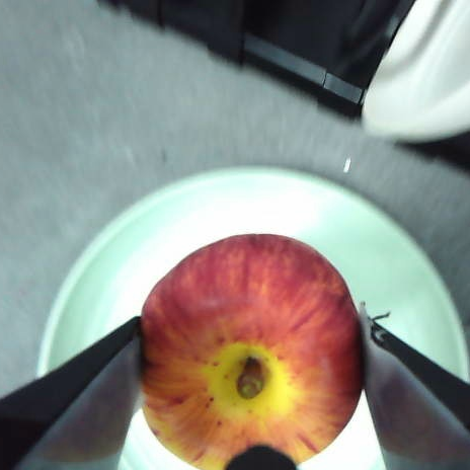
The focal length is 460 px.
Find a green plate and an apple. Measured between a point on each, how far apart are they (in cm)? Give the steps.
Green plate: pixel (389, 273), depth ~ 23.5 cm
Apple: pixel (251, 339), depth ~ 11.4 cm
Difference across the image ~ 7.1 cm
Depth difference = 23.5 - 11.4 = 12.1 cm
Distance = sqrt(difference across the image**2 + depth difference**2) = sqrt(7.1**2 + 12.1**2) = 14.0 cm
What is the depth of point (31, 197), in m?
0.270
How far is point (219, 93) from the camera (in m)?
0.280
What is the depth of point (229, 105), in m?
0.278
